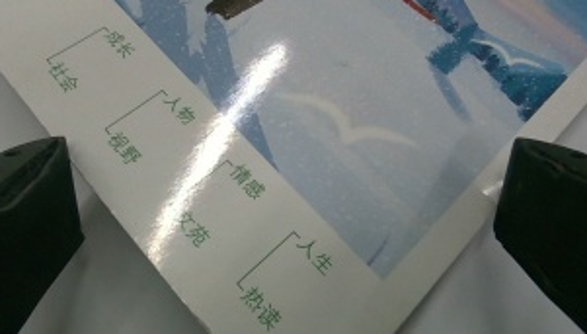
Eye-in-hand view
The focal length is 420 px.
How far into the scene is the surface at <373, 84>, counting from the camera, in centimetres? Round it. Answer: 10 cm.
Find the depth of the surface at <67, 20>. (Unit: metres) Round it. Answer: 0.09 m.
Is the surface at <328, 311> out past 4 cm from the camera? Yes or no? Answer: Yes.
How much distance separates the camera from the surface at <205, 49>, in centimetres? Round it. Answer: 10 cm.
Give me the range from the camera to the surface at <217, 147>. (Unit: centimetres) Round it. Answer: 9 cm.
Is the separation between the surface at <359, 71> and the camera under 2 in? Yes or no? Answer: No.
